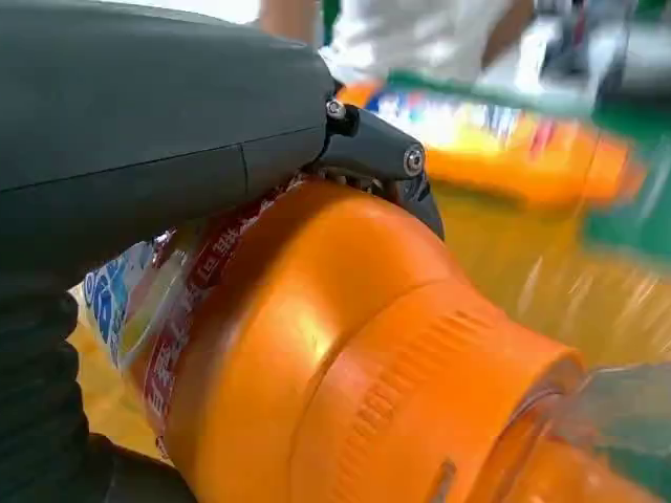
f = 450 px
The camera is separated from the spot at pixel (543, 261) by 31.6 centimetres.
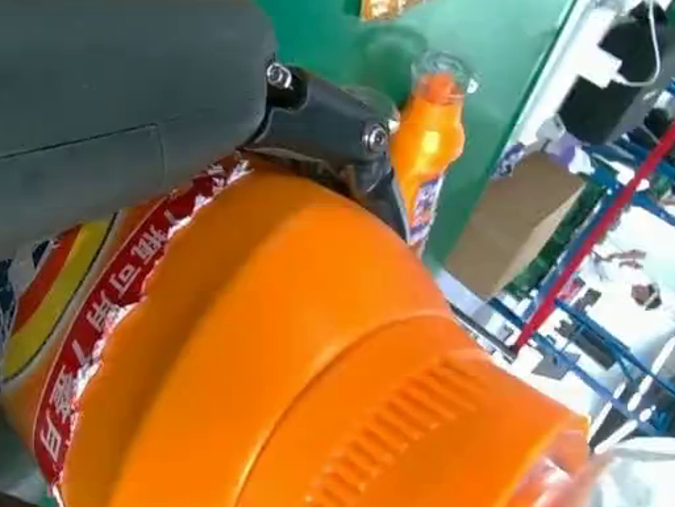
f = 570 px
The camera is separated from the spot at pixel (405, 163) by 50.9 centimetres.
